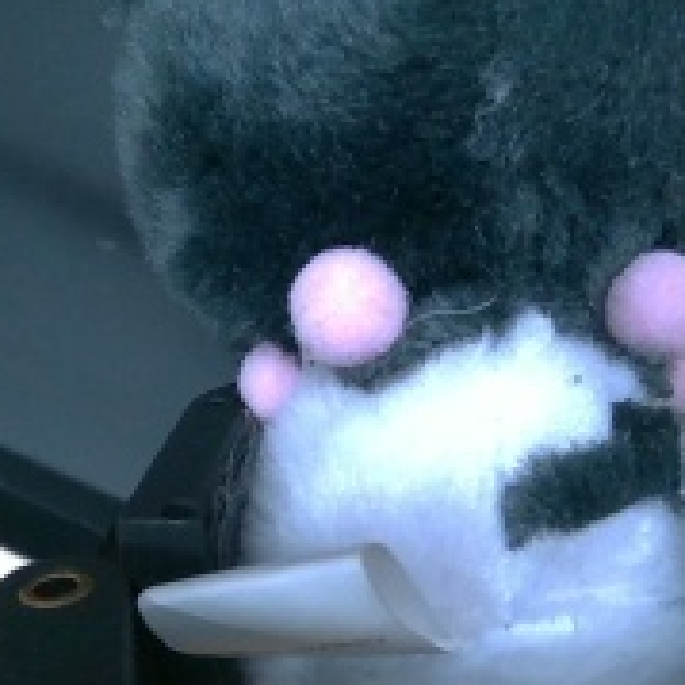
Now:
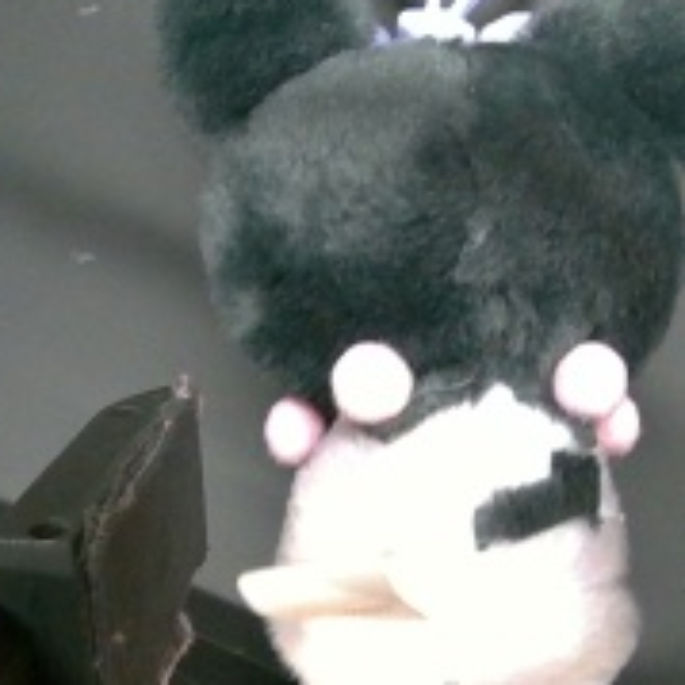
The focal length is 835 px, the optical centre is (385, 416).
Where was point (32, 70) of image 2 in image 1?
[62, 72]
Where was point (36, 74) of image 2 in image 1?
[65, 76]
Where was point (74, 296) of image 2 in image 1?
[100, 281]
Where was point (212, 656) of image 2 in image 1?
hidden
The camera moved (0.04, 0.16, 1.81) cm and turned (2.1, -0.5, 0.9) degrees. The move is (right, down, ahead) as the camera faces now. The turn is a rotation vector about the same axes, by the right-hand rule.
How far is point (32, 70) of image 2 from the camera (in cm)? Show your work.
Same point in image 1: (62, 72)
Lens distortion: small
With the camera's turn undone = (62, 72) rotated by (-2.1, 0.5, -0.9) degrees = (70, 113)
Parallax in y = 113 - 70 = 43 px
Pixels from centre = 113 - 416 = -303 px
Depth = (focal length · move down - pixels from centre · move ahead) / parallax = (835 · 0.16 - (-303) · 1.81) / 43 = (133.6 - (-548.43)) / 43 = 682.03 / 43 = 15.9 cm
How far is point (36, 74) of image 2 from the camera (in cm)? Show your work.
Same point in image 1: (65, 76)
Lens distortion: small
With the camera's turn undone = (65, 76) rotated by (-2.1, 0.5, -0.9) degrees = (73, 117)
Parallax in y = 117 - 74 = 43 px
Pixels from centre = 117 - 416 = -299 px
Depth = (focal length · move down - pixels from centre · move ahead) / parallax = (835 · 0.16 - (-299) · 1.81) / 43 = (133.6 - (-541.19)) / 43 = 674.79 / 43 = 15.7 cm
